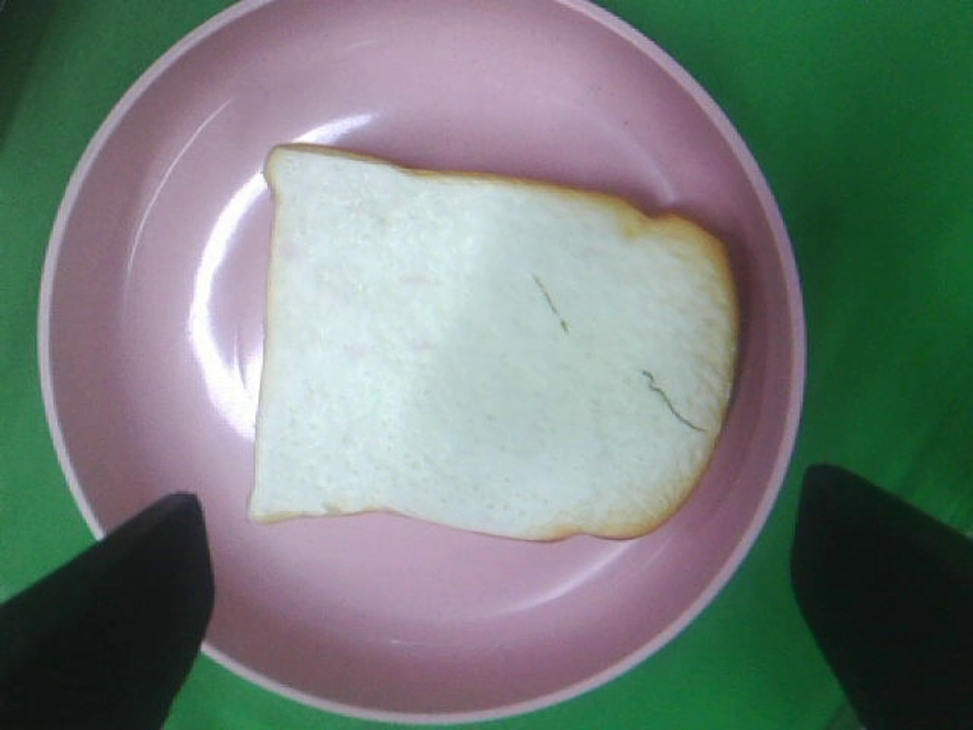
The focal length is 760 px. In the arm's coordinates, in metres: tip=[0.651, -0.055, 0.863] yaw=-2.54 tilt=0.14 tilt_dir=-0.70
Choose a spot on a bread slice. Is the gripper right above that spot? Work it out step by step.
Bread slice: pixel (502, 353)
Where the gripper would land: (491, 372)
Error right in the image ≈ 0.003 m
Error up in the image ≈ 0.005 m
Image right, in the arm's axes = (cos(yaw), sin(yaw)) = (cos(-2.54), sin(-2.54)) = (-0.824, -0.566)
Image up, in the arm's axes = (-sin(yaw), cos(yaw)) = (0.566, -0.824)
Move = error right * image right + error up * image up = 0.003 * (-0.824, -0.566) + 0.005 * (0.566, -0.824) = (0.000, -0.006) m
New position = tip + move = (0.651, -0.055) + (0.000, -0.006) = (0.651, -0.061) m
Length of the move = sqrt(0.000^2 + (-0.006)^2) = 0.006 m
Lined up (within 0.02 m)? 0.006 < 0.02, so yes
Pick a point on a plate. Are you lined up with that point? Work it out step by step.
Plate: pixel (386, 616)
Where the gripper would land: (491, 372)
Error right in the image ≈ -0.032 m
Error up in the image ≈ -0.081 m
Image right, in the arm's axes = (cos(yaw), sin(yaw)) = (cos(-2.54), sin(-2.54)) = (-0.824, -0.566)
Image up, in the arm's axes = (-sin(yaw), cos(yaw)) = (0.566, -0.824)
Move = error right * image right + error up * image up = -0.032 * (-0.824, -0.566) + (-0.081) * (0.566, -0.824) = (-0.019, 0.085) m
New position = tip + move = (0.651, -0.055) + (-0.019, 0.085) = (0.632, 0.030) m
Length of the move = sqrt((-0.019)^2 + 0.085^2) = 0.087 m
Lined up (within 0.02 m)? 0.087 >= 0.02, so no
